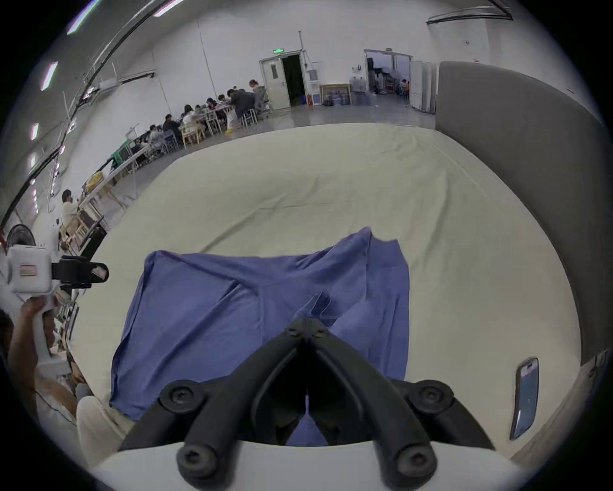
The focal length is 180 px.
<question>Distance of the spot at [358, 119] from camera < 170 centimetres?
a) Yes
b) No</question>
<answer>b</answer>
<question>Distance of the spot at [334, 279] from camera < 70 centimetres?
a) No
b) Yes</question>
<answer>b</answer>
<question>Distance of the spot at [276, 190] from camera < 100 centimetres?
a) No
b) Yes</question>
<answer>b</answer>
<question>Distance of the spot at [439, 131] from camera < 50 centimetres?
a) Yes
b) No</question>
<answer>b</answer>
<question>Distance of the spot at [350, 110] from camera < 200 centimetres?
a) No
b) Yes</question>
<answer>a</answer>
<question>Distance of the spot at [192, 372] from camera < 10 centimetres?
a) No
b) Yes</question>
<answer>a</answer>
